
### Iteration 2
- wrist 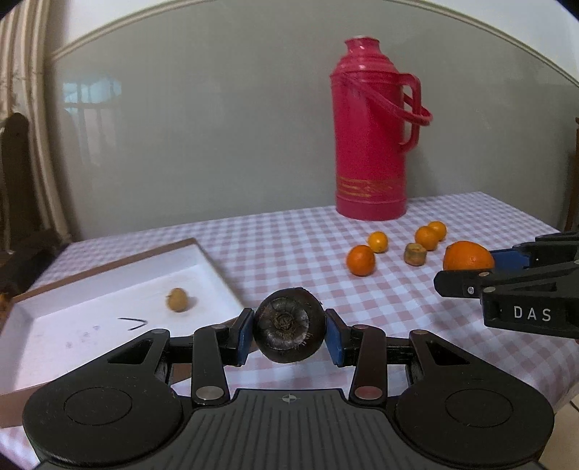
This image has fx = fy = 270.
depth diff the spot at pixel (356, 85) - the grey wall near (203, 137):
-15 centimetres
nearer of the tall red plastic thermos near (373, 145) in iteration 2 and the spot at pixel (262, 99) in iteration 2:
The tall red plastic thermos near (373, 145) in iteration 2
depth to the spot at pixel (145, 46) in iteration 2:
43 centimetres

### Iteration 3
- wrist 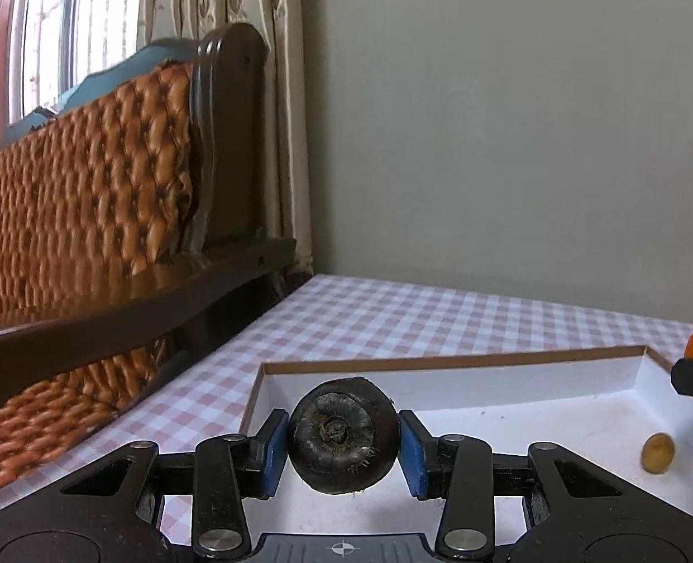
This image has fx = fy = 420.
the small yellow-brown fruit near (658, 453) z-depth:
20 centimetres
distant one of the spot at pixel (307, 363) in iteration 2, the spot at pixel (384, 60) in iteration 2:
The spot at pixel (384, 60) in iteration 2
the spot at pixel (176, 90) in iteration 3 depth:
51 centimetres
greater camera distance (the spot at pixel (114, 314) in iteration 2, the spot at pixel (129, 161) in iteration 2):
The spot at pixel (129, 161) in iteration 2
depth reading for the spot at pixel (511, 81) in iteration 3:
50 centimetres
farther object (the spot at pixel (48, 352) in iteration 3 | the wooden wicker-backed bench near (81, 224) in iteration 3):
The wooden wicker-backed bench near (81, 224) in iteration 3
